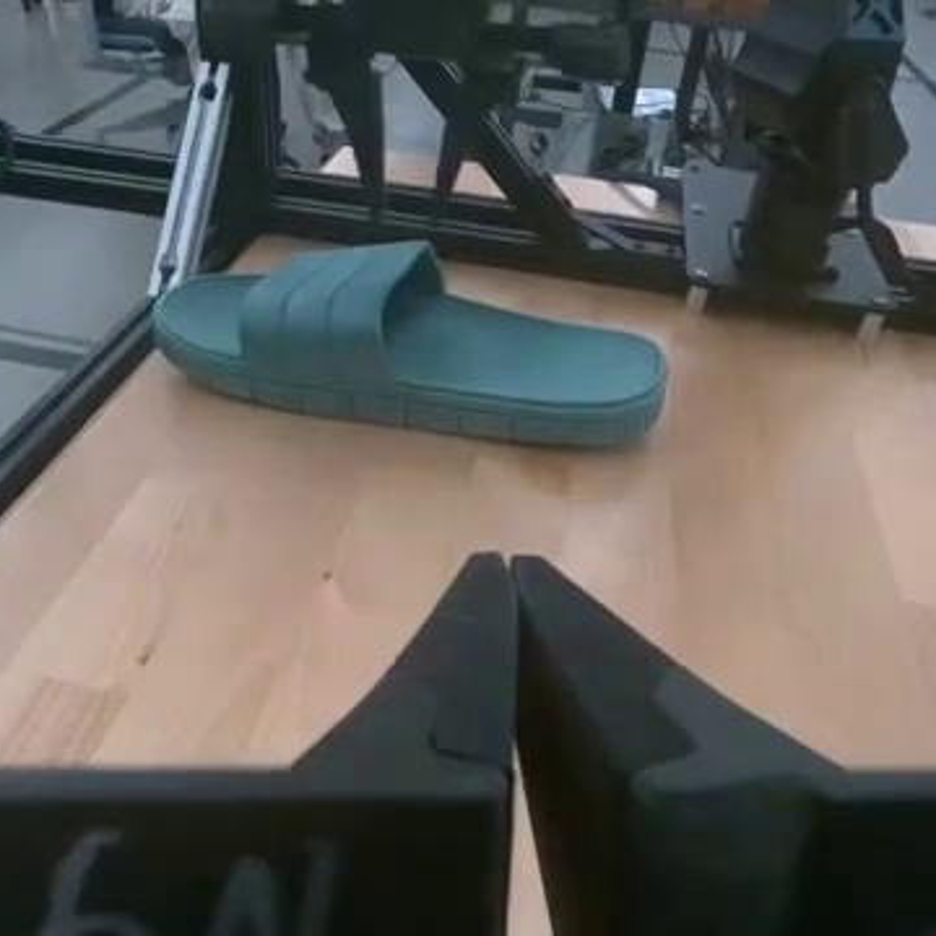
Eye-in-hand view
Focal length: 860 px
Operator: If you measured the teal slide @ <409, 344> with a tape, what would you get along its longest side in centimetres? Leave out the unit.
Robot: 26.1
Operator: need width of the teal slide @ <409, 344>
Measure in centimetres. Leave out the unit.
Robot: 9.5
